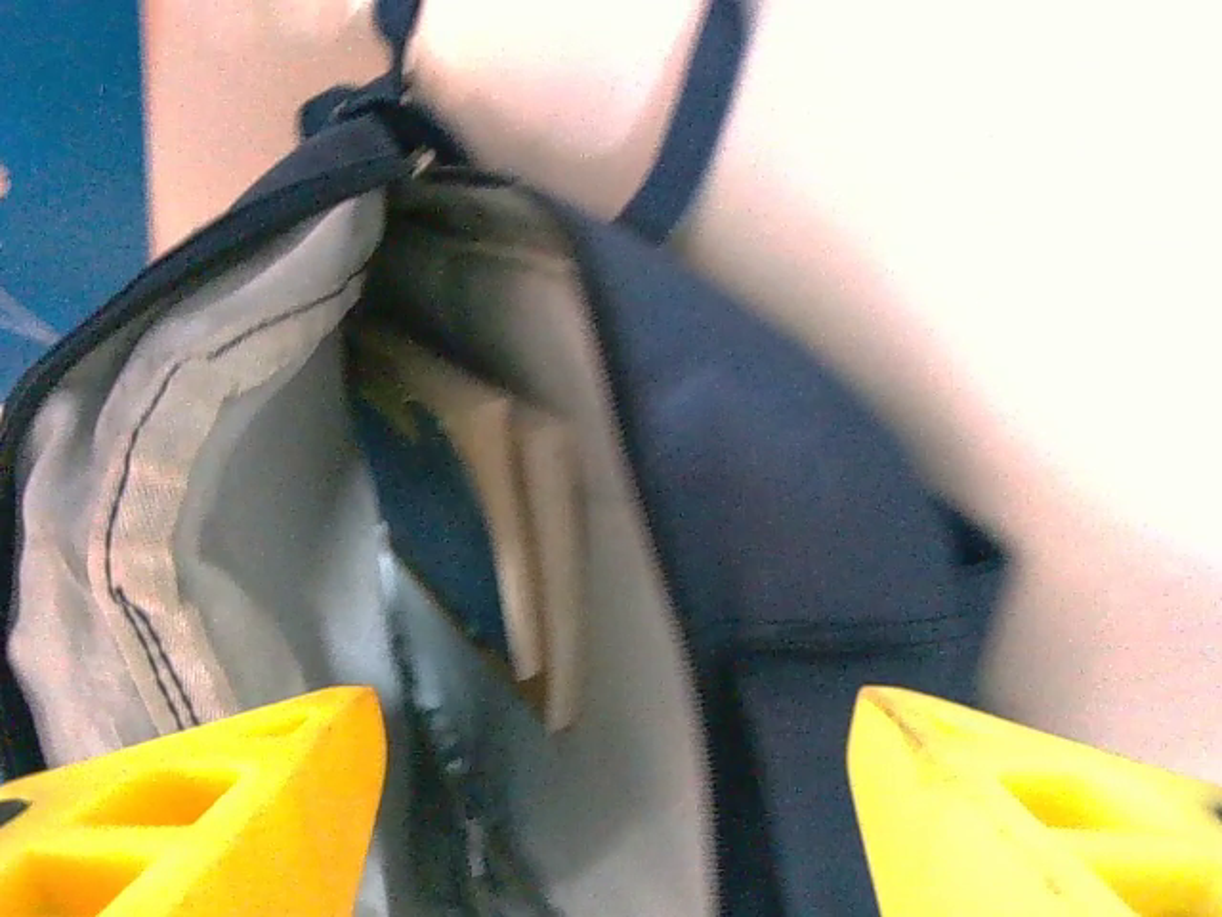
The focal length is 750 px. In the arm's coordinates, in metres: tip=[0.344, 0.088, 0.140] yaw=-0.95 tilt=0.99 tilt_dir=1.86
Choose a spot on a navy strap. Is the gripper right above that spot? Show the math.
Navy strap: at (663, 199)
Where the gripper would land: (1090, 548)
Gap right in the image ≈ -0.139 m
Gap up in the image ≈ 0.088 m
Image right, in the arm's axes = (cos(yaw), sin(yaw)) = (cos(-0.95), sin(-0.95)) = (0.582, -0.813)
Image up, in the arm's axes = (-sin(yaw), cos(yaw)) = (0.813, 0.582)
Move = gap right × image right + gap up × image up = -0.139 × (0.582, -0.813) + 0.088 × (0.813, 0.582) = (-0.009, 0.164) m
New position = tip + move = (0.344, 0.088) + (-0.009, 0.164) = (0.335, 0.252) m
Distance to move = √((-0.009)² + 0.164²) = 0.164 m
Lined up (within 0.02 m)? 0.164 ≥ 0.02, so no
